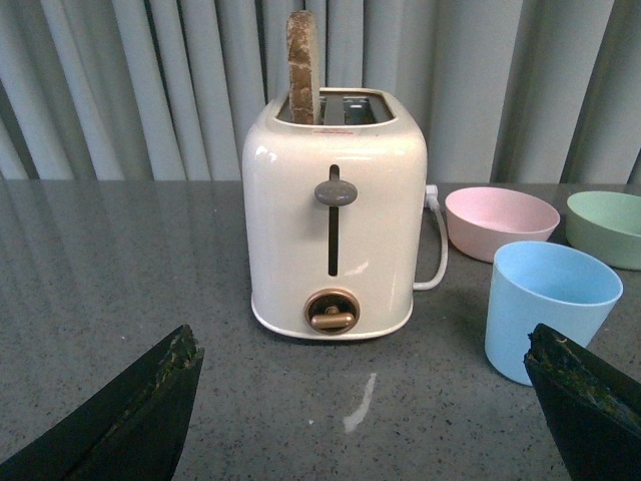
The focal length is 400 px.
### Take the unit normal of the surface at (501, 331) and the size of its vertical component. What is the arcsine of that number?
7°

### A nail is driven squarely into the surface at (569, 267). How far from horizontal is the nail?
10°

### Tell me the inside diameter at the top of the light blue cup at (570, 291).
3 inches

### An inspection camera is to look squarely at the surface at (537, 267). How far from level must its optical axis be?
13°

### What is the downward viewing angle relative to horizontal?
29°

